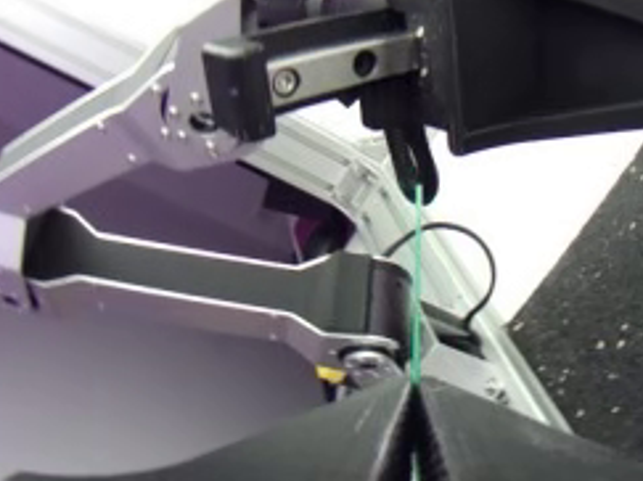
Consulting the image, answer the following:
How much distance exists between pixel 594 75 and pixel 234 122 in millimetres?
79

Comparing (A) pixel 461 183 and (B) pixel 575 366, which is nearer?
(B) pixel 575 366

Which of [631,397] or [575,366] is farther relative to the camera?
[575,366]

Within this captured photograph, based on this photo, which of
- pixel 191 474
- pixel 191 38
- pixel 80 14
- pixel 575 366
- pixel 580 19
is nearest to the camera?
pixel 191 474

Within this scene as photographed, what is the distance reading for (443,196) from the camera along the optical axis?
0.678 meters

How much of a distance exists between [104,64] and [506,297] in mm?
516

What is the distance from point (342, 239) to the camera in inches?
32.21

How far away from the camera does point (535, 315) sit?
451 mm

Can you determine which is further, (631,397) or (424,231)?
(424,231)

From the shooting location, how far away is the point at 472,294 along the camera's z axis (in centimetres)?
52.2

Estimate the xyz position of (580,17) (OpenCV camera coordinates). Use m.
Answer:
(0.055, -0.049, 0.116)

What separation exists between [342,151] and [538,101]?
63.3 centimetres

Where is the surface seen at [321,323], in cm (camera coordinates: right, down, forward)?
(-0.1, 5.6, 40.7)

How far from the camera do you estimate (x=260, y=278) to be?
418 millimetres

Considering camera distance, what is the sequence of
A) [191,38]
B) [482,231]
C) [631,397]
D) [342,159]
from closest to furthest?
[191,38] → [631,397] → [482,231] → [342,159]

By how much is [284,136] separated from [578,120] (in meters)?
0.626

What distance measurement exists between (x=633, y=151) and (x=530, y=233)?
123 mm

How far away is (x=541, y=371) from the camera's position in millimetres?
420

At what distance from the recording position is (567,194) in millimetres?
490

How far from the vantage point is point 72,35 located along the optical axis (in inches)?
25.09

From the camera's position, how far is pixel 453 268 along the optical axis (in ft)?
1.835

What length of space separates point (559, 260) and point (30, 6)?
0.632 meters

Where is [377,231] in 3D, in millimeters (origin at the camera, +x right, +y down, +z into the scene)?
(65, -11, 711)
